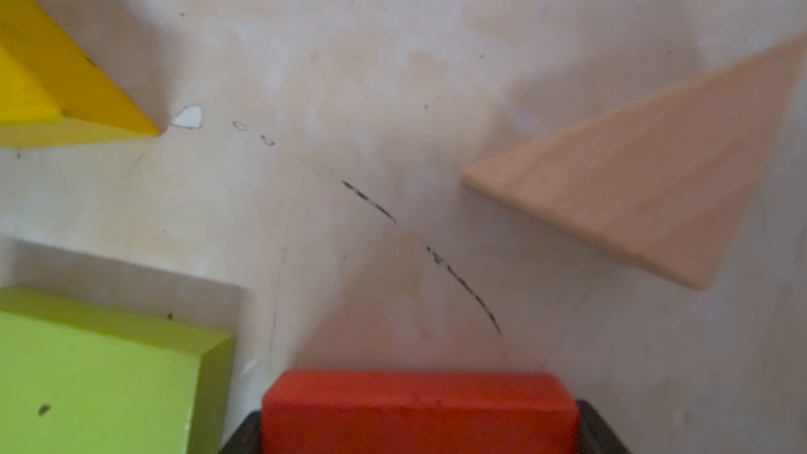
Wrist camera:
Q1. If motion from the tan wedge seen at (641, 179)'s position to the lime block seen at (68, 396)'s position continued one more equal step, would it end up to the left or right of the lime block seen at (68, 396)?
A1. left

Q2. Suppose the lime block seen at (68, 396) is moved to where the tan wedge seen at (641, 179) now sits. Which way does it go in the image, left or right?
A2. right

